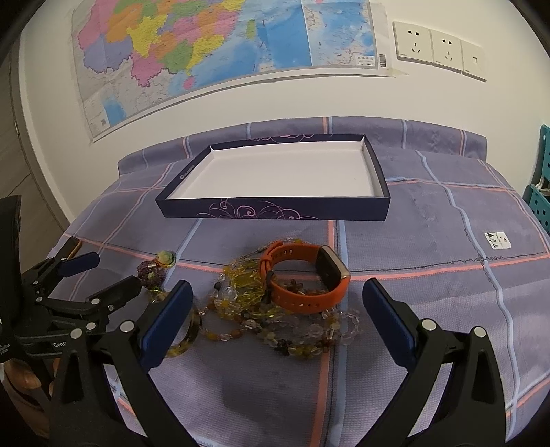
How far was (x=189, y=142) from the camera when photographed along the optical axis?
466mm

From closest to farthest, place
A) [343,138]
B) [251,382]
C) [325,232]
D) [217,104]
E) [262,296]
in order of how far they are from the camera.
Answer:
[251,382]
[262,296]
[325,232]
[343,138]
[217,104]

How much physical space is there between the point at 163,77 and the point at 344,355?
0.610 m

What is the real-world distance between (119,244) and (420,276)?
1.223ft

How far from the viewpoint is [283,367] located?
11.8cm

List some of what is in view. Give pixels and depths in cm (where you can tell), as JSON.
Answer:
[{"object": "small label", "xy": [497, 240]}, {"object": "dark blue box lid", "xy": [275, 208], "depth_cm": 22.7}, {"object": "orange watch", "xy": [303, 279], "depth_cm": 17.4}, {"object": "mottled bangle", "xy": [186, 340]}]

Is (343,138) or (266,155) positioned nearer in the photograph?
(343,138)

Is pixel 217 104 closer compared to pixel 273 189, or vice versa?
pixel 273 189

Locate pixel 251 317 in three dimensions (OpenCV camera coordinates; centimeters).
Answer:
(-1.9, 6.9, 14.1)

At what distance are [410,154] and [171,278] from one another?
1.328ft

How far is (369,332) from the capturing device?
4.96 inches

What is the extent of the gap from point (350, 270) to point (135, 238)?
281 mm

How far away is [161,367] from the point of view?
120mm

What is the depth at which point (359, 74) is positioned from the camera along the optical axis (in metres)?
0.323

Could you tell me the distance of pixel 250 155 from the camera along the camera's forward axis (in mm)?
382

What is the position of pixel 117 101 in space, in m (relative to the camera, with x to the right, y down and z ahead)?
(-0.485, -0.362, 0.423)

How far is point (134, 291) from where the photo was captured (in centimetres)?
13.1

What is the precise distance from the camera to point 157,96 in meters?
0.411
